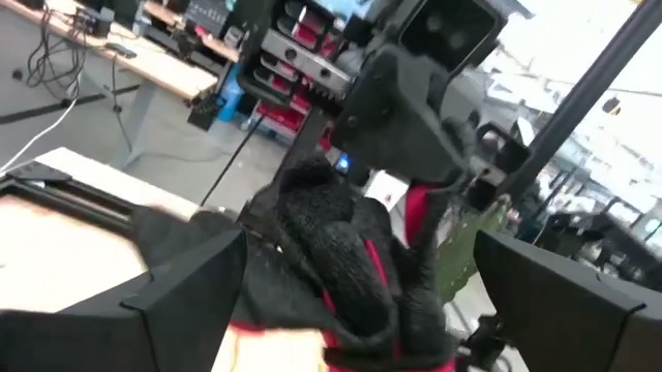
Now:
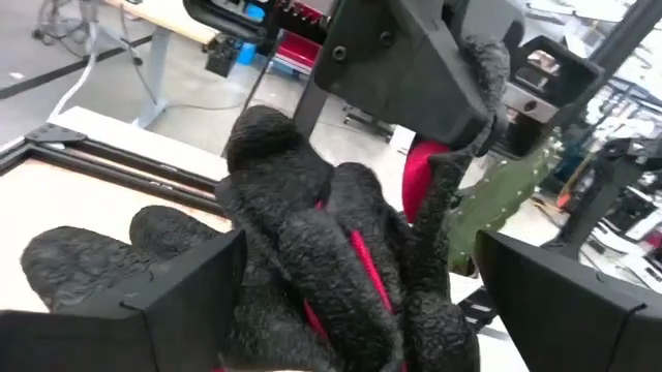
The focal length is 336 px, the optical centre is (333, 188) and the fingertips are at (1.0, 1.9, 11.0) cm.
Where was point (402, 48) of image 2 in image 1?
[399, 121]
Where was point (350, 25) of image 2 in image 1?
[361, 102]
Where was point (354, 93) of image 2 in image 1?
[361, 150]
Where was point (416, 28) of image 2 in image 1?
[411, 108]
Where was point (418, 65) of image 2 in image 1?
[413, 133]
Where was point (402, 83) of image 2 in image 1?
[402, 145]
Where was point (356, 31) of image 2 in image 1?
[365, 107]
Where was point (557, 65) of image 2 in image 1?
[502, 144]
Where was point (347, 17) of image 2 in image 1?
[359, 97]
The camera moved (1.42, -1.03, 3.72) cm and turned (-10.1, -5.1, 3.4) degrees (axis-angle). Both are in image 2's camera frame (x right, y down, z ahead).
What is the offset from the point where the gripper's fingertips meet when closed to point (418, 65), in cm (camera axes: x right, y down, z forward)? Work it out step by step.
In image 1: (413, 133)
Lens distortion: too large to triangulate
Depth: about 9.8 cm
Right of the camera = (x - centre x) * depth / focal length = (418 - 333) * 9.8 / 336 = 2.5 cm
Down from the camera = (y - centre y) * depth / focal length = (65 - 188) * 9.8 / 336 = -3.6 cm
From the fingertips = (right, down, depth) - fingertips = (2.5, -3.6, 9.8) - (1.0, 1.9, 11.0) = (1.5, -5.5, -1.2) cm
Would closing now pinch that exact spot? no
